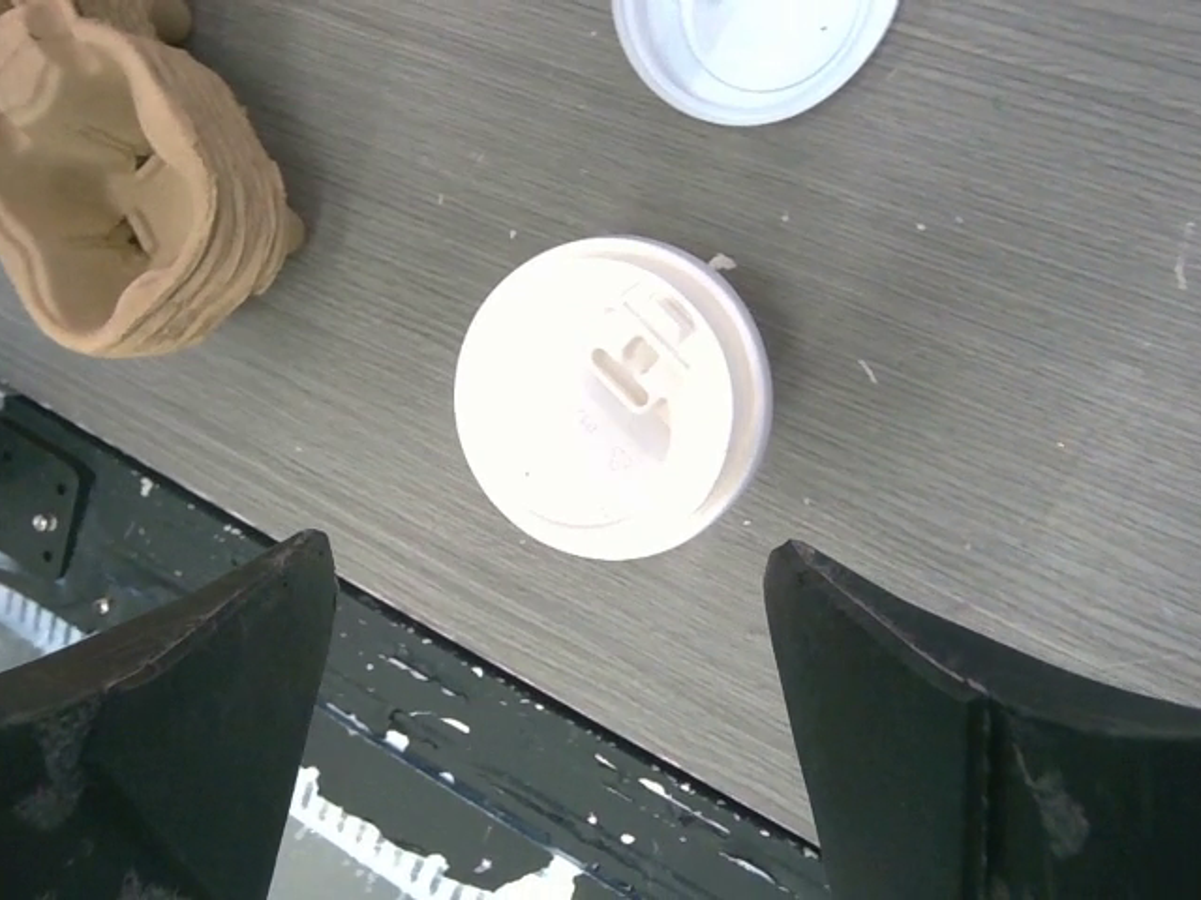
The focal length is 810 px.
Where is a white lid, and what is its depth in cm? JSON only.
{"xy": [742, 60], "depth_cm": 27.7}
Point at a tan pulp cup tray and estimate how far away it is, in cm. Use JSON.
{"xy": [139, 224], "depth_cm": 33.1}
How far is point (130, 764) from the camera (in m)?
0.080
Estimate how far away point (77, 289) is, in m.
0.315
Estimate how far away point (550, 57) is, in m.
0.305
